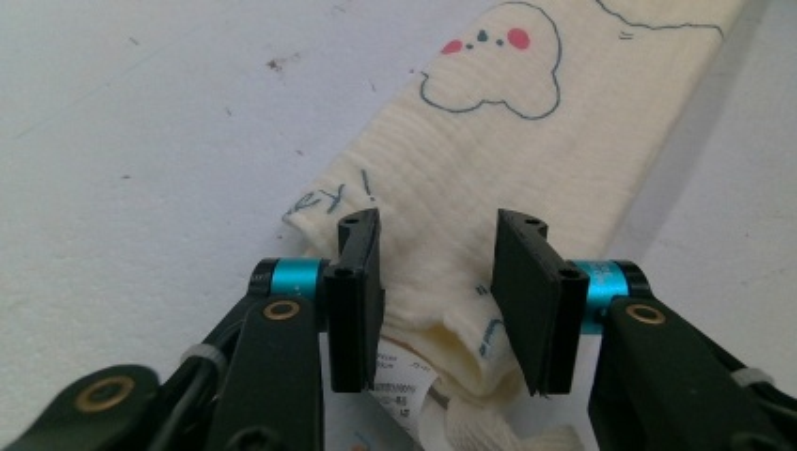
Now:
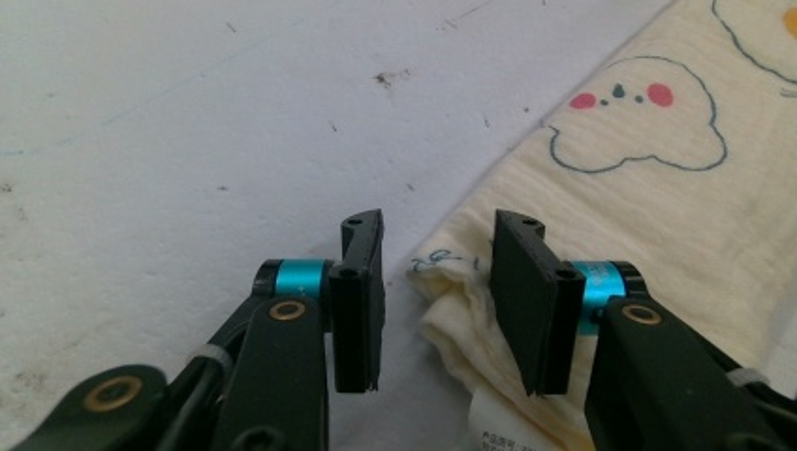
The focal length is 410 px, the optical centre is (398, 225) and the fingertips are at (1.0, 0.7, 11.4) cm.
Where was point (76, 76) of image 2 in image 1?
out of view
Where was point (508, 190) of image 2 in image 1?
[382, 130]
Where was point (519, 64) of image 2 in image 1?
[404, 33]
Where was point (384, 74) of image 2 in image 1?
[276, 60]
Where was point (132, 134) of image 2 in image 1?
[42, 142]
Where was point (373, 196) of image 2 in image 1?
[265, 165]
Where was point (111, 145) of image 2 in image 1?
[23, 154]
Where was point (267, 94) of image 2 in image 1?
[167, 93]
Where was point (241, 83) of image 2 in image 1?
[143, 87]
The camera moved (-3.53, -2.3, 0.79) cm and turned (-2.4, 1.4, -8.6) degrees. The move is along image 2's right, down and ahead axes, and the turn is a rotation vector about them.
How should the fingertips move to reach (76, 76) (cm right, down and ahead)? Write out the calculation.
In image 1: out of view, so can't triangulate
Estimated depth ≈ 12.7 cm
Right of the camera ≈ -10.1 cm
Down from the camera ≈ -4.7 cm
From the fingertips = (right, down, depth) − fingertips = (-10.1, -4.7, 12.7) − (1.0, 0.7, 11.4) = (-11.1, -5.4, 1.3) cm
Between the fingers? no
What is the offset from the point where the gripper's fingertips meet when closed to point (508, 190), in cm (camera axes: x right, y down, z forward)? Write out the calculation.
In image 1: (382, 130)
Lens distortion: small
Corrected for the turn = (382, 130) rotated by (2.4, -1.4, 8.6) degrees = (388, 110)
Shift in x = 388 − 508 = -120 px
Pixels from centre = 388 − 398 = -10 px
Depth = (focal length × move right − pixels from centre × move ahead) / shift = (410 × (-3.53) − (-10) × 0.79) / (-120) = (-1447.3 − (-7.9)) / (-120) = -1439.4 / (-120) = 12.0 cm
Right of the camera = (x − centre x) × depth / focal length = (508 − 398) × 12.0 / 410 = 3.2 cm
Down from the camera = (y − centre y) × depth / focal length = (190 − 225) × 12.0 / 410 = -1.0 cm
From the fingertips = (right, down, depth) − fingertips = (3.2, -1.0, 12.0) − (1.0, 0.7, 11.4) = (2.2, -1.7, 0.6) cm
Between the fingers? maybe
